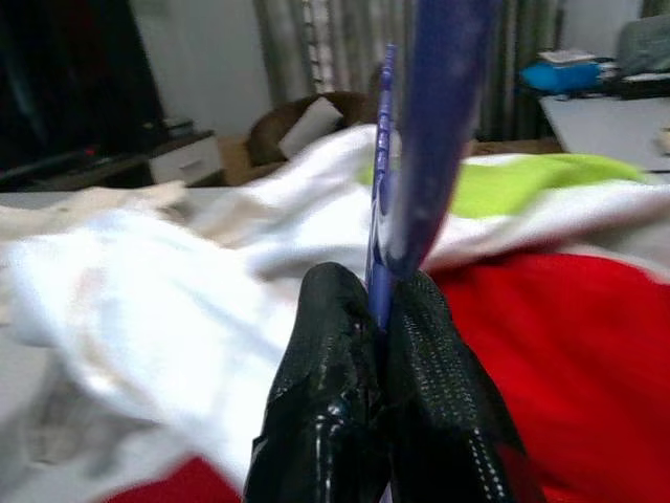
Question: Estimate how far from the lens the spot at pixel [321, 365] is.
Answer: 0.062 metres.

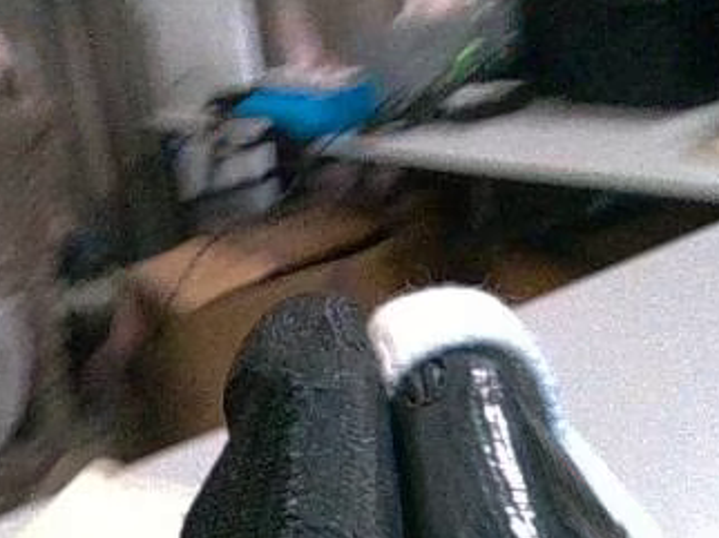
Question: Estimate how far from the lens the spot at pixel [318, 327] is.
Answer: 0.082 metres.

